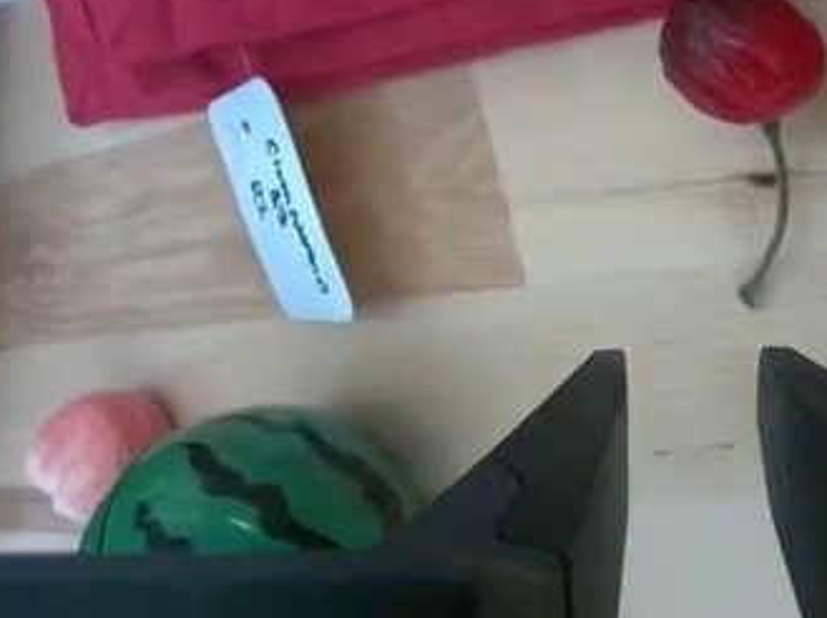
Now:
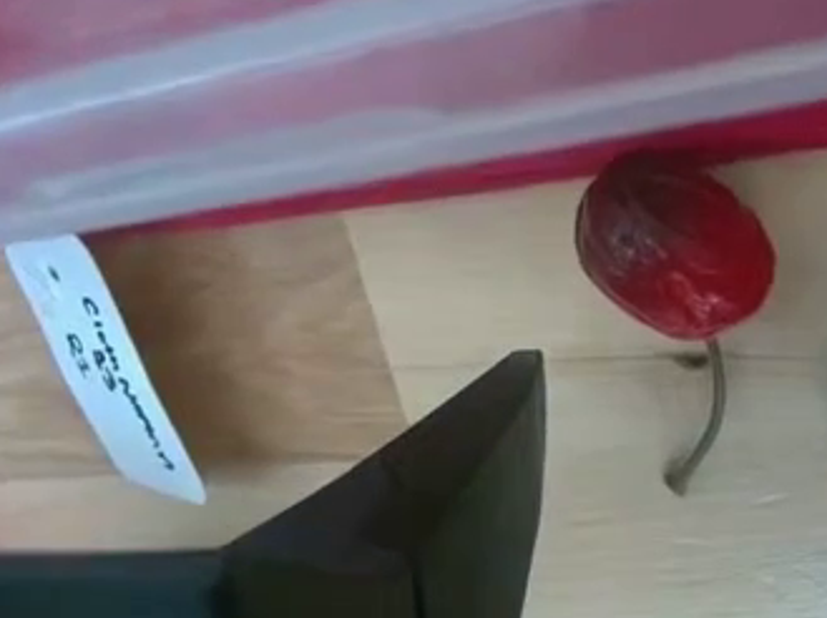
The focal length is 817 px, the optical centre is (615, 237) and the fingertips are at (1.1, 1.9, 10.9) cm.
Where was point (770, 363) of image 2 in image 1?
out of view
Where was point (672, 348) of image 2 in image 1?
[744, 166]
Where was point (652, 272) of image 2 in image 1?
[719, 61]
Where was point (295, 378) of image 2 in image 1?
[429, 217]
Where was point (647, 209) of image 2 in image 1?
[712, 3]
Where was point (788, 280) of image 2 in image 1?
out of view
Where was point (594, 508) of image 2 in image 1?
[676, 326]
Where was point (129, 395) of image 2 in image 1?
[297, 226]
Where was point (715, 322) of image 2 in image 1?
[775, 102]
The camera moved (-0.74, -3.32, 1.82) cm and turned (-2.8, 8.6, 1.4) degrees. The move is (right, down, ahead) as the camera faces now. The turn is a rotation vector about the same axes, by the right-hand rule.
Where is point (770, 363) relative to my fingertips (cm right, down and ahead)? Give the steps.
Match in image 1: out of view, so can't triangulate
Depth ≈ 11.1 cm
Right of the camera = (x − centre x) × depth / focal length = (770 − 615) × 11.1 / 817 = 2.1 cm
Down from the camera = (y − centre y) × depth / focal length = (363 − 237) × 11.1 / 817 = 1.7 cm
From the fingertips = (right, down, depth) − fingertips = (2.1, 1.7, 11.1) − (1.1, 1.9, 10.9) = (1.0, -0.2, 0.2) cm
If I closed now, would that point be between the fingertips? yes
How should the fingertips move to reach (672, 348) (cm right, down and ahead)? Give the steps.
Match in image 1: (744, 166)
Lens distortion: small
With the camera's turn undone = (744, 166) rotated by (2.8, -8.6, -1.4) degrees = (618, 125)
Disparity in y = 125 − 348 = -223 px
Pixels from centre = 125 − 237 = -112 px
Depth = (focal length × move down − pixels from centre × move ahead) / disparity = (817 × (-3.32) − (-112) × 1.82) / (-223) = (-2712.44 − (-203.84)) / (-223) = -2508.6 / (-223) = 11.2 cm
Right of the camera = (x − centre x) × depth / focal length = (672 − 615) × 11.2 / 817 = 0.8 cm
Down from the camera = (y − centre y) × depth / focal length = (348 − 237) × 11.2 / 817 = 1.5 cm
From the fingertips = (right, down, depth) − fingertips = (0.8, 1.5, 11.2) − (1.1, 1.9, 10.9) = (-0.3, -0.4, 0.3) cm
If I closed now, would that point be between the fingertips? yes
